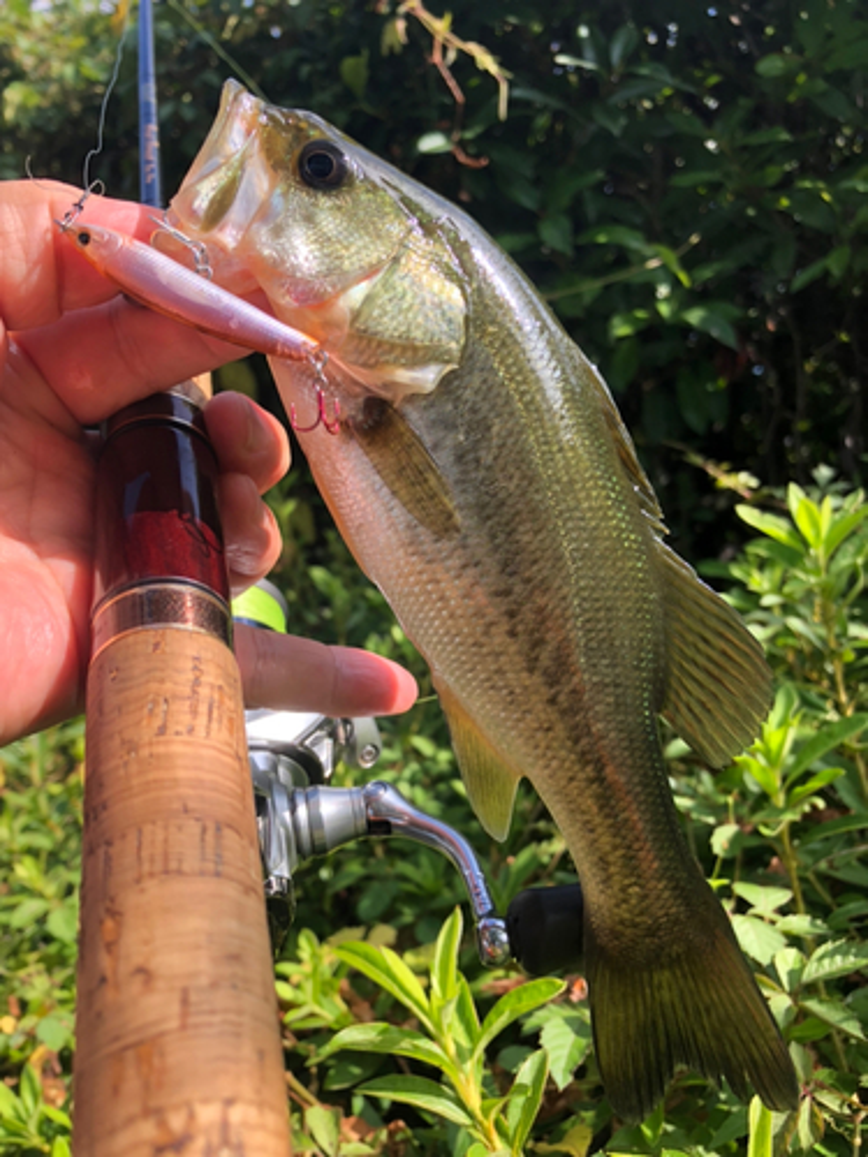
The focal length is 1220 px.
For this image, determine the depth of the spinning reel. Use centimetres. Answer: 28.7 centimeters
